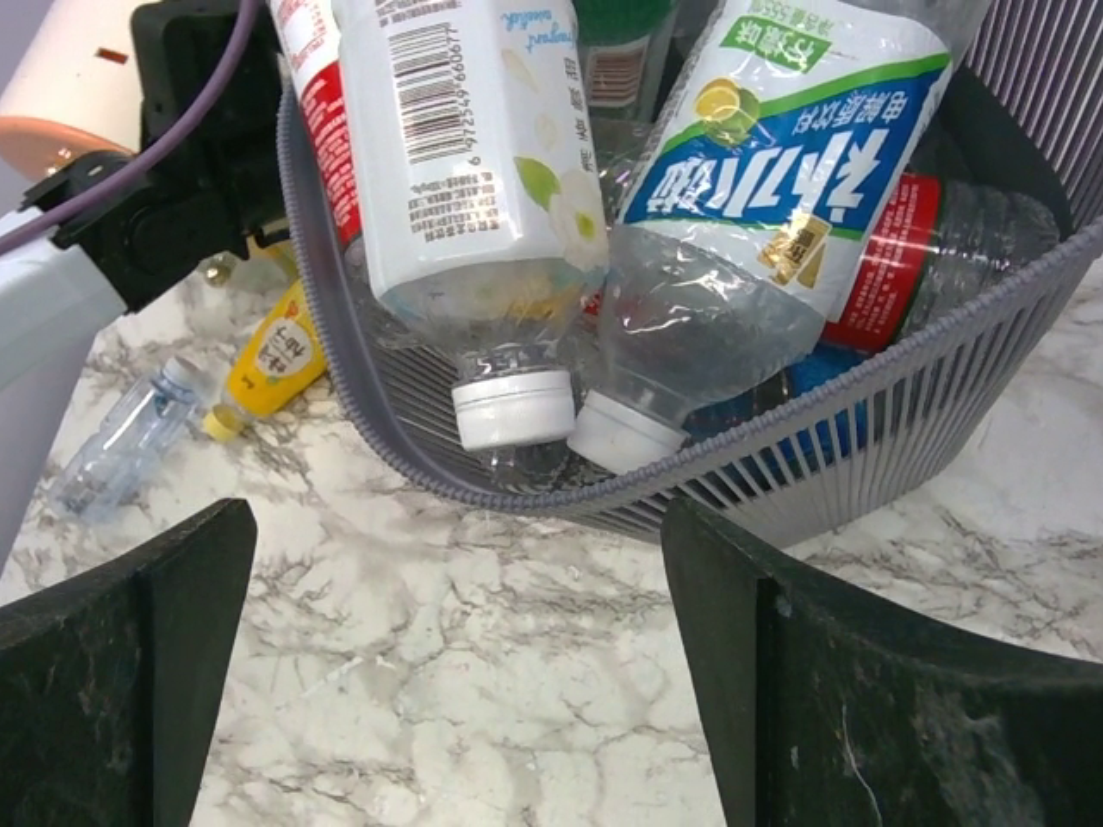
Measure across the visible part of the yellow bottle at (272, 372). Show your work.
True size ~ 5.6 cm
Opposite edges: (243, 350), (298, 392)
Size in the image = sqrt((298 - 243)**2 + (392 - 350)**2) = 69 px
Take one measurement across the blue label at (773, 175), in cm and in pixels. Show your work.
True size ~ 6.7 cm
Opposite edges: (632, 202), (908, 150)
Size in the image = sqrt((908 - 632)**2 + (202 - 150)**2) = 281 px
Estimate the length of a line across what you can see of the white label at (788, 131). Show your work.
True size ~ 5.8 cm
Opposite edges: (682, 82), (893, 180)
Size in the image = sqrt((893 - 682)**2 + (180 - 82)**2) = 233 px
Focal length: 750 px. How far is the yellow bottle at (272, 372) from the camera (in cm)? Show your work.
Depth = focal length * true size / size in the image = 750 * 5.6 / 69 = 60.9 cm
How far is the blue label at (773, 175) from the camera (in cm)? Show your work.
Depth = focal length * true size / size in the image = 750 * 6.7 / 281 = 17.9 cm
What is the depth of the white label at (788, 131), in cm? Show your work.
Depth = focal length * true size / size in the image = 750 * 5.8 / 233 = 18.7 cm
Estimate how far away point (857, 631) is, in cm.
8.0
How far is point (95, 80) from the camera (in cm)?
48.4
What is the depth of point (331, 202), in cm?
25.0
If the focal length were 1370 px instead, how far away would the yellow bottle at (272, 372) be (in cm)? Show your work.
Depth = focal length * true size / size in the image = 1370 * 5.6 / 69 = 111.2 cm
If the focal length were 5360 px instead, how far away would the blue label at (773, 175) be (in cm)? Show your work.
Depth = focal length * true size / size in the image = 5360 * 6.7 / 281 = 127.8 cm
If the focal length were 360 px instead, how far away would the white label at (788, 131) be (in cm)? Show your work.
Depth = focal length * true size / size in the image = 360 * 5.8 / 233 = 9.0 cm
